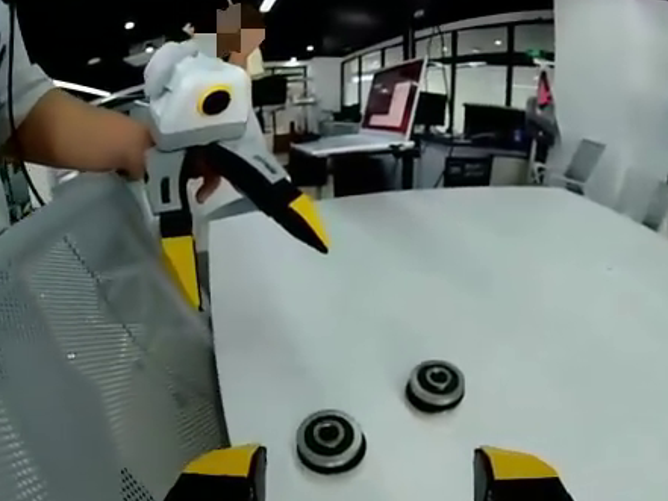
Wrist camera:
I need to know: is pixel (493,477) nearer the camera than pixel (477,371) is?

Yes.

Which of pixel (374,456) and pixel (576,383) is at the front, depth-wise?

Pixel (374,456).

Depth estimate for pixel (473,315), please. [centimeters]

30.7 centimetres.

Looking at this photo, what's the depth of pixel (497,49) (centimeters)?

292.0 centimetres.

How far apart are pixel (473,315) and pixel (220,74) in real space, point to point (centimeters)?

31.8 centimetres.

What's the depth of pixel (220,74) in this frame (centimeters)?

19.0 centimetres.

